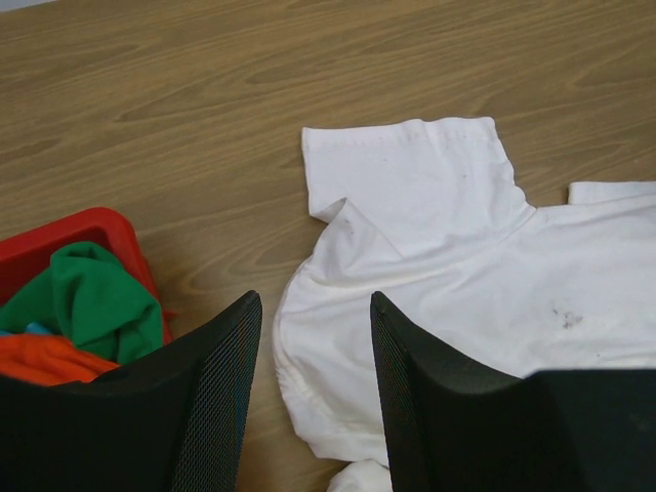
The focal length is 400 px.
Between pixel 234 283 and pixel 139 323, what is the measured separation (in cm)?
10.7

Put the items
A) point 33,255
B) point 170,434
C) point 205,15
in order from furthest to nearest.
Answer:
point 205,15
point 33,255
point 170,434

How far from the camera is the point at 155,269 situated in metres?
0.330

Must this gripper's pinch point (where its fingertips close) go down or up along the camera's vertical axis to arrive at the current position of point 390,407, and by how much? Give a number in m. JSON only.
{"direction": "down", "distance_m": 0.022}

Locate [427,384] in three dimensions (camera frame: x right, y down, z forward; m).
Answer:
(0.016, 0.022, 0.067)

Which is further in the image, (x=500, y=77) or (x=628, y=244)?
(x=500, y=77)

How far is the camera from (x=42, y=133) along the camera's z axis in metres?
0.354

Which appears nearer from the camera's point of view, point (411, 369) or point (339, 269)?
point (411, 369)

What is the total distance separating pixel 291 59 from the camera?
1.254 ft

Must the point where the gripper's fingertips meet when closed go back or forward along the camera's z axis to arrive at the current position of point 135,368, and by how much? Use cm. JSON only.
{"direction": "back", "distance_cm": 6.9}

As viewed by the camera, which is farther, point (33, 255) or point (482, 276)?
point (482, 276)

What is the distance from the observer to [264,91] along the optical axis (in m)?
0.373

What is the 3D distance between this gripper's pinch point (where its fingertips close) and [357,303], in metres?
0.178

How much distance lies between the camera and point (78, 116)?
1.179ft

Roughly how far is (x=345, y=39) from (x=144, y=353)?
0.334 meters

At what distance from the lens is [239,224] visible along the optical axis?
1.122ft

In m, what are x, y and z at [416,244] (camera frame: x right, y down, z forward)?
(0.072, -0.005, 0.338)

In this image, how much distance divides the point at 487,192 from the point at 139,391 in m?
0.345

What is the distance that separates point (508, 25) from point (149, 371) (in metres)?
0.466

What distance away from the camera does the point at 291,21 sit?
1.289ft

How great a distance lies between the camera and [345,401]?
11.73 inches

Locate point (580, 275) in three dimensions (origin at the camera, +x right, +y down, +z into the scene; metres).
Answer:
(0.209, 0.020, 0.333)

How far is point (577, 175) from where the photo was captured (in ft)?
1.204

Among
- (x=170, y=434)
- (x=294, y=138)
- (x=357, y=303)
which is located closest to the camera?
(x=170, y=434)

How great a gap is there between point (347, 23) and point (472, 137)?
169 mm

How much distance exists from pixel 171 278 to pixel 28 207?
5.53 inches

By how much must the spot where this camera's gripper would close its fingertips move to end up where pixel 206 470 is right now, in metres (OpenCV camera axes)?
(-0.020, 0.029, -0.064)
